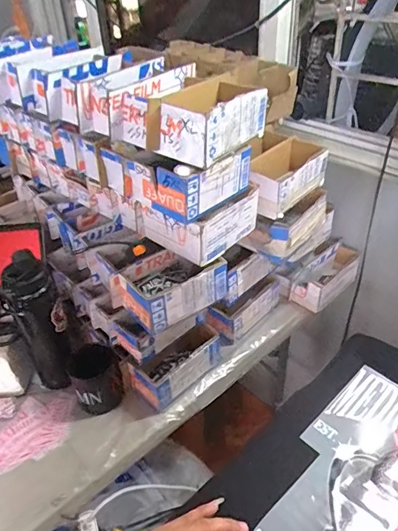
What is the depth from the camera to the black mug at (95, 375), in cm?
76.3
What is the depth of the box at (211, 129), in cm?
64.1
